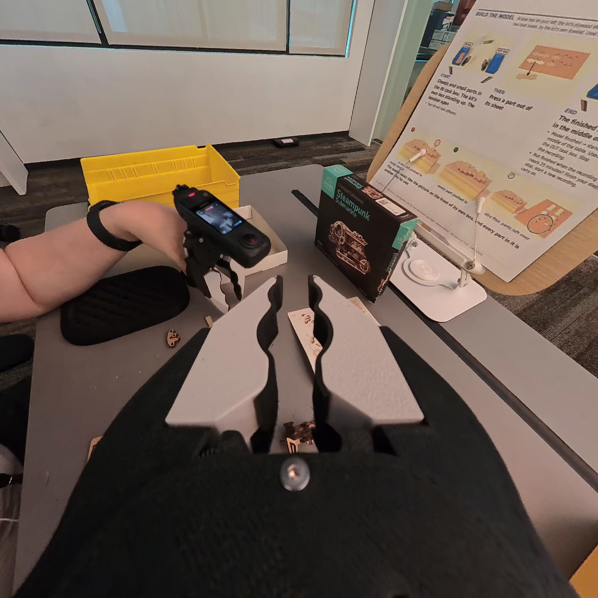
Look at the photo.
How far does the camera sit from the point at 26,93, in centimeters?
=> 183.0
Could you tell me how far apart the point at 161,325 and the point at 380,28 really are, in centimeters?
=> 365.1
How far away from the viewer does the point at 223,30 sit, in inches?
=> 85.2
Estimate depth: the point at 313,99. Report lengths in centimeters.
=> 285.1
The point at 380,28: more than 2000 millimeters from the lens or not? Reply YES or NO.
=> YES
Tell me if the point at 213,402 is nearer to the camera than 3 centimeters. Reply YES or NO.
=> NO
